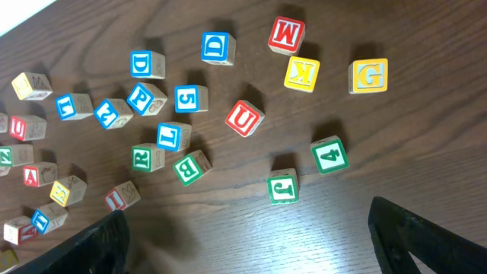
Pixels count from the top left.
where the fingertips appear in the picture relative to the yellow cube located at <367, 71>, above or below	below
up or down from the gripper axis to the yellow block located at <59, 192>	down
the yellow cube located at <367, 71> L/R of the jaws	right
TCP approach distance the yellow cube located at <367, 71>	16.3 centimetres
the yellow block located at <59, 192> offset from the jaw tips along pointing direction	21.2 centimetres
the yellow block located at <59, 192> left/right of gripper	left
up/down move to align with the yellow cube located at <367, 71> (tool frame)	up: 3.1 centimetres
